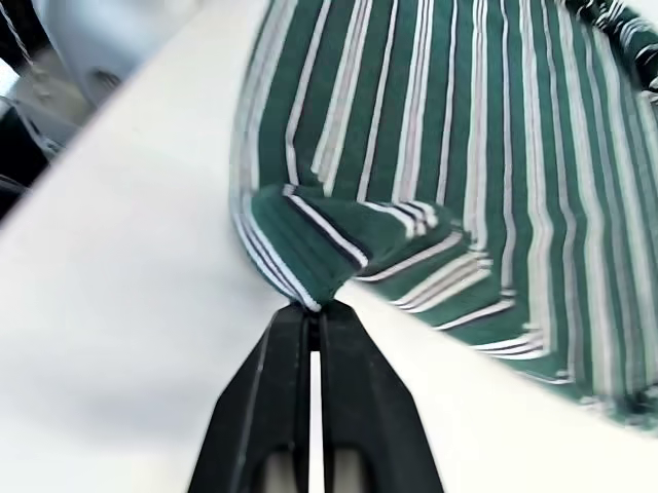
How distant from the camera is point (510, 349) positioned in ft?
0.578

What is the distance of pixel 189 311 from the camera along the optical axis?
125 mm

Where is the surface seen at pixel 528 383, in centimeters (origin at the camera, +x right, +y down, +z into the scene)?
(11.8, 6.8, 18.2)

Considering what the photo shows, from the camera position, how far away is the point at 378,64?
19.0 centimetres

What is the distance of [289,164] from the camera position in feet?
0.498

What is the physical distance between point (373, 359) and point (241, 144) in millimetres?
125

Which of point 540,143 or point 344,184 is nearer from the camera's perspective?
point 344,184

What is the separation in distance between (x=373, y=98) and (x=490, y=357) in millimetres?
164

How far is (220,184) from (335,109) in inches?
3.11

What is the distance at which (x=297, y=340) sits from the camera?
70mm

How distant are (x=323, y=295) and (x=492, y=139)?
0.621ft

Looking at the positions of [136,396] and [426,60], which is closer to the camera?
[136,396]

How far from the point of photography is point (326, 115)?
16.8 centimetres

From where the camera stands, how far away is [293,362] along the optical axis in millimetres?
64

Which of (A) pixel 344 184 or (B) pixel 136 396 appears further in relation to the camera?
(A) pixel 344 184

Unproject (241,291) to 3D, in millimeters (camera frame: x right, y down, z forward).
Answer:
(-35, 10, 128)

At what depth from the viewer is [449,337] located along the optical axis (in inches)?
6.63
